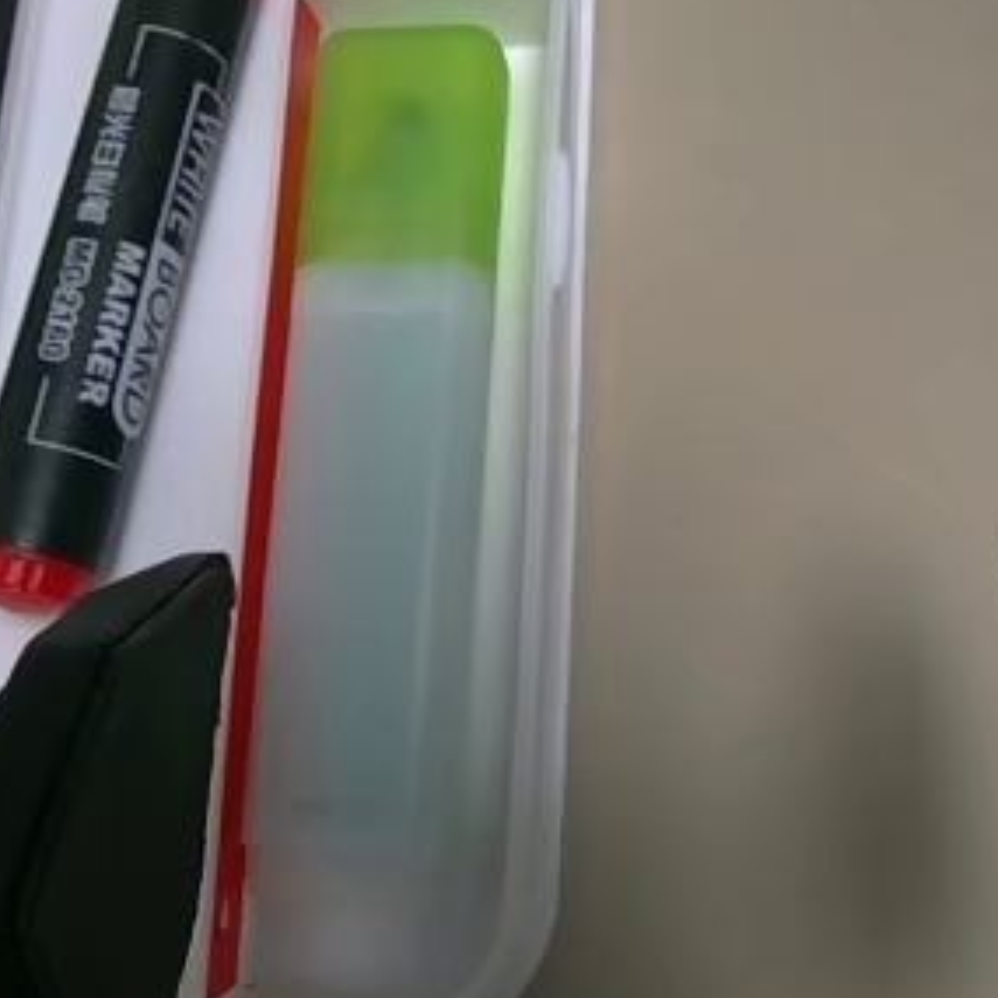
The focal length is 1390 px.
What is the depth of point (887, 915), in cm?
16.2
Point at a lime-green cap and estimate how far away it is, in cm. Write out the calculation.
Position in the image: (411, 99)
Edge pixels: (311, 139), (503, 153)
Size in pixels = sqrt((503 - 311)**2 + (153 - 139)**2) = 193 px
Real size ~ 2.5 cm
Distance from the camera = focal length * real size / size in pixels = 1390 * 2.5 / 193 = 18.0 cm
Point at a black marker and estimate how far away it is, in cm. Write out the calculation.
Position in the image: (68, 432)
Edge pixels: (68, 174), (202, 212)
Size in pixels = sqrt((202 - 68)**2 + (212 - 174)**2) = 139 px
Real size ~ 1.8 cm
Distance from the camera = focal length * real size / size in pixels = 1390 * 1.8 / 139 = 18.0 cm
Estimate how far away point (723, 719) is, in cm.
17.0
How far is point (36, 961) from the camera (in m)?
0.08
